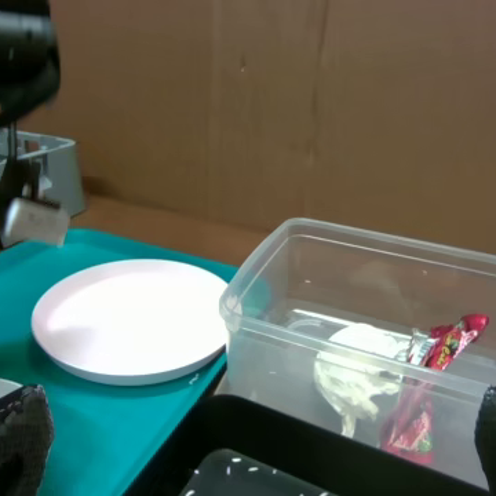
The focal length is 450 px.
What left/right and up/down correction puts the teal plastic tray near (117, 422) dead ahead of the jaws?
10.5 cm left, 17.8 cm down

